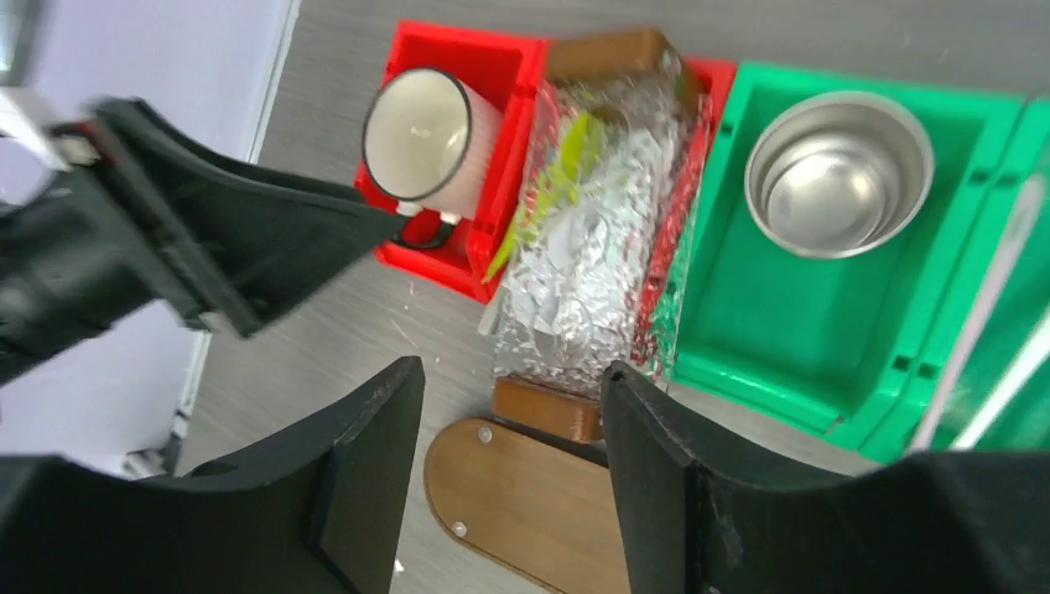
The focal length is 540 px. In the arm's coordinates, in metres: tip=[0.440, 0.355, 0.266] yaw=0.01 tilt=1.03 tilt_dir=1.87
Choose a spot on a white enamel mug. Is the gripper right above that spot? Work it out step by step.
White enamel mug: at (431, 123)
Spot straight below the gripper: (666, 358)
Error right in the image: about -0.128 m
Error up in the image: about 0.153 m
Image right, in the arm's axes = (cos(yaw), sin(yaw)) = (cos(0.01), sin(0.01)) = (1.000, 0.010)
Image up, in the arm's axes = (-sin(yaw), cos(yaw)) = (-0.010, 1.000)
Move = error right * image right + error up * image up = -0.128 * (1.000, 0.010) + 0.153 * (-0.010, 1.000) = (-0.130, 0.152) m
Goal = tip + move = (0.440, 0.355) + (-0.130, 0.152) = (0.310, 0.507) m
Distance to move = sqrt((-0.130)^2 + 0.152^2) = 0.200 m
Lined up (within 0.02 m)? 0.200 >= 0.02, so no
